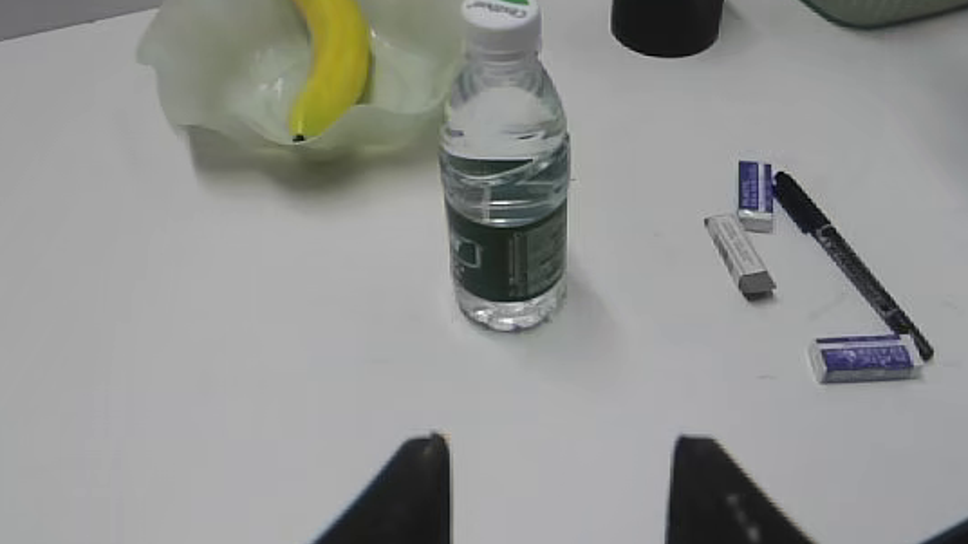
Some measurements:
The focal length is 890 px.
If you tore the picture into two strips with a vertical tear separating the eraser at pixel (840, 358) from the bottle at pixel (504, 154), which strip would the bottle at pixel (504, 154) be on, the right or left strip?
left

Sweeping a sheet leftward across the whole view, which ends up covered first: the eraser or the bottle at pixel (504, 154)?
the eraser

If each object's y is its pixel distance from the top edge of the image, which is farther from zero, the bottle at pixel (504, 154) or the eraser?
the eraser

